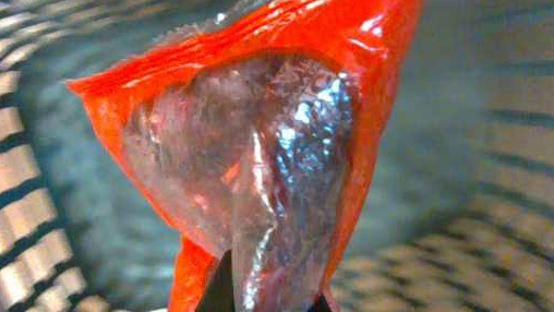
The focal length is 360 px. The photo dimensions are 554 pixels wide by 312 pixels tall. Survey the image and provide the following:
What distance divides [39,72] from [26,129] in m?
0.04

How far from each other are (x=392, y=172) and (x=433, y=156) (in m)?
0.04

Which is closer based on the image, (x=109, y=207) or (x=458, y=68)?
(x=458, y=68)

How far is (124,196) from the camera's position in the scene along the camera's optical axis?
0.973 feet

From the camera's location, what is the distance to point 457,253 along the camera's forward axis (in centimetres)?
28.0

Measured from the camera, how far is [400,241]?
0.31m

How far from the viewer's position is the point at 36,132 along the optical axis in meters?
0.26

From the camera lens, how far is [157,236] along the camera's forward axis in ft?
1.01

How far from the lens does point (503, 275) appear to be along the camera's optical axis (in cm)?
25.4

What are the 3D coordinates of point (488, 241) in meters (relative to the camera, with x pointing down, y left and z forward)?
(0.067, -0.164, 0.281)

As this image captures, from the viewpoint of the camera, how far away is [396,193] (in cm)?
30.3

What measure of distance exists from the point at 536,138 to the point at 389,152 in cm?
10.4

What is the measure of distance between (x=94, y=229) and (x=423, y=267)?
10.49 inches

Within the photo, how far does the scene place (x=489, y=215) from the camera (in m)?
0.30

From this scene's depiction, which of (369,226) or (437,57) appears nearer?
(437,57)

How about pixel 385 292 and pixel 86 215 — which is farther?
pixel 86 215

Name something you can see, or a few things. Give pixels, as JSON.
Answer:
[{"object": "red plastic bag", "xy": [277, 109]}]

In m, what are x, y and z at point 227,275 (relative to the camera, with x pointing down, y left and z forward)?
(0.025, 0.010, 0.075)
